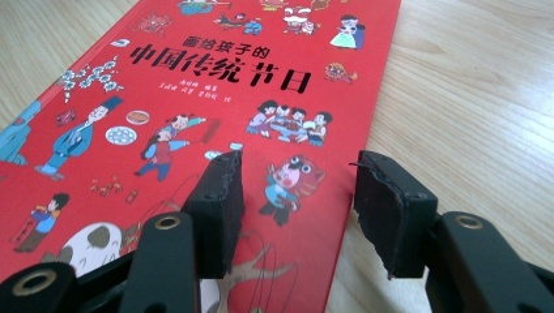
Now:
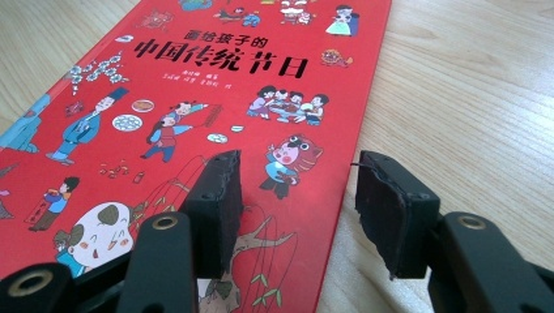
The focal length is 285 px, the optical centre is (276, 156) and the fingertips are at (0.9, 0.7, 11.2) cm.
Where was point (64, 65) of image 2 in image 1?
[57, 69]
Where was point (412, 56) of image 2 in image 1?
[418, 72]
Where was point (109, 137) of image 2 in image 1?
[101, 151]
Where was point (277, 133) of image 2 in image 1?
[278, 153]
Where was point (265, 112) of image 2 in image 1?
[266, 130]
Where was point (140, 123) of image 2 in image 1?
[134, 136]
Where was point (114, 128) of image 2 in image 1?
[107, 141]
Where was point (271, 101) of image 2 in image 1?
[272, 117]
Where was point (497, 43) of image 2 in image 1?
[505, 61]
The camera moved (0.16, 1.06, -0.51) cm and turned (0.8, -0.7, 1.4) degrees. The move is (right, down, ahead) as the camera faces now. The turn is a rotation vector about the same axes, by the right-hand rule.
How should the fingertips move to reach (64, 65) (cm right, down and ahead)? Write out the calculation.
Same point in image 1: (57, 69)
Lens distortion: small
Corrected for the turn = (57, 69) rotated by (-0.8, 0.7, -1.4) degrees = (61, 79)
Shift in y = 79 - 65 = 14 px
Pixels from centre = 79 - 156 = -77 px
Depth = (focal length * move down - pixels from centre * move ahead) / shift = (285 * 1.06 - (-77) * (-0.51)) / 14 = (302.1 - 39.27) / 14 = 262.83 / 14 = 18.8 cm
Right of the camera = (x - centre x) * depth / focal length = (64 - 276) * 18.8 / 285 = -14.0 cm
Down from the camera = (y - centre y) * depth / focal length = (65 - 156) * 18.8 / 285 = -6.0 cm
From the fingertips = (right, down, depth) - fingertips = (-14.0, -6.0, 18.8) - (0.9, 0.7, 11.2) = (-14.9, -6.7, 7.6) cm
If I closed now, would that point be between the fingertips? no
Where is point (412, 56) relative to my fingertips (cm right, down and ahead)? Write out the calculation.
Same point in image 1: (418, 72)
Lens distortion: small
Corrected for the turn = (418, 72) rotated by (-0.8, 0.7, -1.4) degrees = (420, 72)
Shift in y = 72 - 56 = 16 px
Pixels from centre = 72 - 156 = -84 px
Depth = (focal length * move down - pixels from centre * move ahead) / shift = (285 * 1.06 - (-84) * (-0.51)) / 16 = (302.1 - 42.84) / 16 = 259.26 / 16 = 16.2 cm
Right of the camera = (x - centre x) * depth / focal length = (412 - 276) * 16.2 / 285 = 7.7 cm
Down from the camera = (y - centre y) * depth / focal length = (56 - 156) * 16.2 / 285 = -5.7 cm
From the fingertips = (right, down, depth) - fingertips = (7.7, -5.7, 16.2) - (0.9, 0.7, 11.2) = (6.8, -6.4, 5.0) cm
If I closed now, would that point be between the fingertips? no
